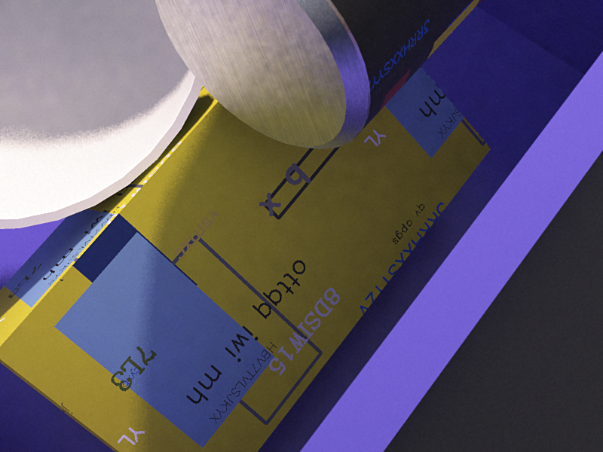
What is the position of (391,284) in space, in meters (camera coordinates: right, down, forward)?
(0.037, 0.024, 0.372)

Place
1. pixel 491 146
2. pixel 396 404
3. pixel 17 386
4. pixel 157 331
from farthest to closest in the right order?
pixel 491 146 → pixel 17 386 → pixel 157 331 → pixel 396 404

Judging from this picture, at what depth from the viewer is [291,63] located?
0.763ft

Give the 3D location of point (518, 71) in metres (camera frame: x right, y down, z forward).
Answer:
(0.096, -0.068, 0.403)

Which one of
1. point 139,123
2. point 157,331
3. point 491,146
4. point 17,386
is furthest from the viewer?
point 491,146

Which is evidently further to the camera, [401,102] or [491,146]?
[491,146]

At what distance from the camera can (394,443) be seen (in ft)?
1.16

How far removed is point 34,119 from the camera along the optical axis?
32.1 centimetres

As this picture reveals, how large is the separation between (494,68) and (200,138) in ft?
0.56

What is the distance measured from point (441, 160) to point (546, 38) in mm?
110

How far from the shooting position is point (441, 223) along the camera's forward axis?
0.38 metres

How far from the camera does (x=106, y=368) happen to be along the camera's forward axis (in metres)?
0.28

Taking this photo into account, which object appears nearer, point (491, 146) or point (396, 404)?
point (396, 404)

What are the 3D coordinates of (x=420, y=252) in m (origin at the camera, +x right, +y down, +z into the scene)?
(0.049, 0.011, 0.376)

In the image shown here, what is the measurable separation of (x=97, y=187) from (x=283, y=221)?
62mm

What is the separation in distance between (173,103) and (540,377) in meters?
0.18

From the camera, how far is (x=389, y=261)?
12.57 inches

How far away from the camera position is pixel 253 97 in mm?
257

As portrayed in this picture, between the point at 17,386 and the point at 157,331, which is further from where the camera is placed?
the point at 17,386

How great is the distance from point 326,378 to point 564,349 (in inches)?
3.81

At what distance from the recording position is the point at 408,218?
32.2 cm

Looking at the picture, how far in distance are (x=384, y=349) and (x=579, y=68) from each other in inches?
9.86

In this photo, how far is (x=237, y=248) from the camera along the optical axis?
11.57 inches
